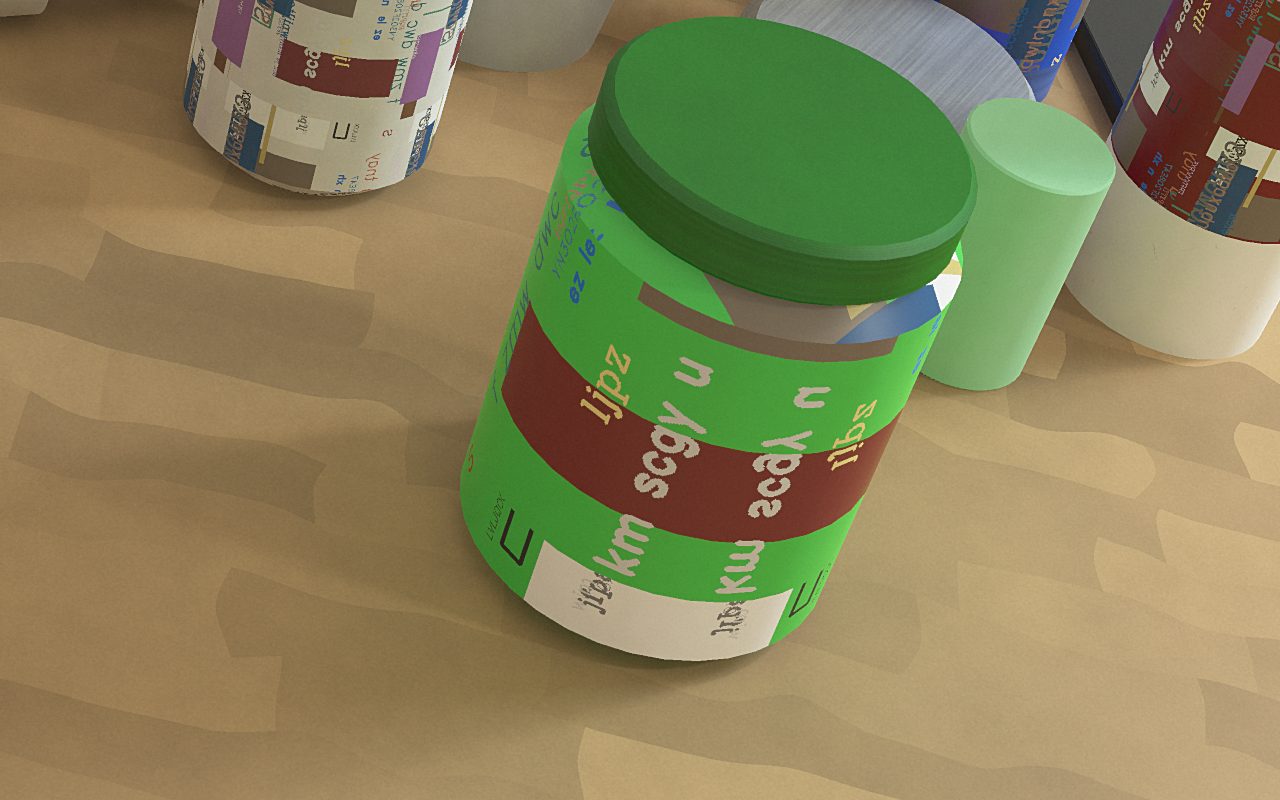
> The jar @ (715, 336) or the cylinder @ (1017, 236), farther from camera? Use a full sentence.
From the camera's viewpoint, the farther of the jar @ (715, 336) and the cylinder @ (1017, 236) is the cylinder.
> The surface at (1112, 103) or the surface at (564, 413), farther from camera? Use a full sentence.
From the camera's viewpoint, the farther of the surface at (1112, 103) and the surface at (564, 413) is the surface at (1112, 103).
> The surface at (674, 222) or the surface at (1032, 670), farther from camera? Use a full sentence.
From the camera's viewpoint, the farther of the surface at (674, 222) and the surface at (1032, 670) is the surface at (1032, 670).
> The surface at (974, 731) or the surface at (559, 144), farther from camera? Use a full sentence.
From the camera's viewpoint, the farther of the surface at (974, 731) and the surface at (559, 144) is the surface at (559, 144).
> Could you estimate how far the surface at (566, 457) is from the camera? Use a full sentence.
The surface at (566, 457) lies at roughly 21.9 in from the camera.
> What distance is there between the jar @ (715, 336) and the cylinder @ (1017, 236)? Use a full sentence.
The jar @ (715, 336) and the cylinder @ (1017, 236) are 6.1 in apart.
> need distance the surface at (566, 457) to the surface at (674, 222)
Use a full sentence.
Taking depth into account, the surface at (566, 457) and the surface at (674, 222) are 2.5 in apart.
